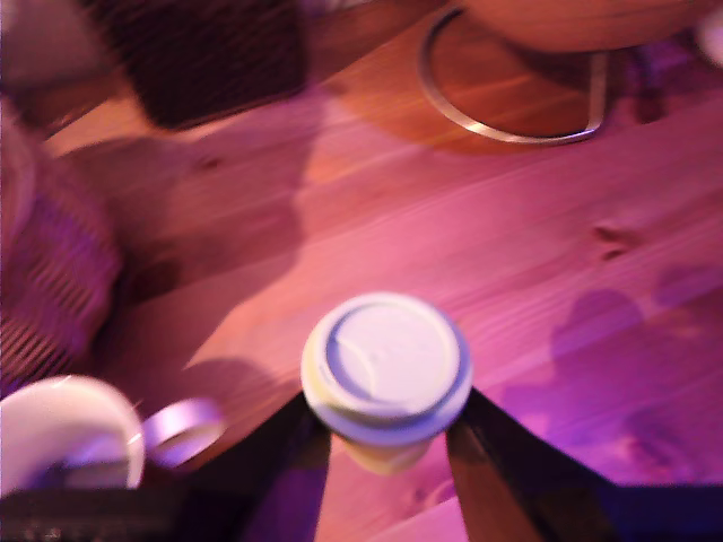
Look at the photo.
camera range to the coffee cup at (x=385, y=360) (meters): 0.095
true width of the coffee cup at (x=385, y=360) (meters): 0.031
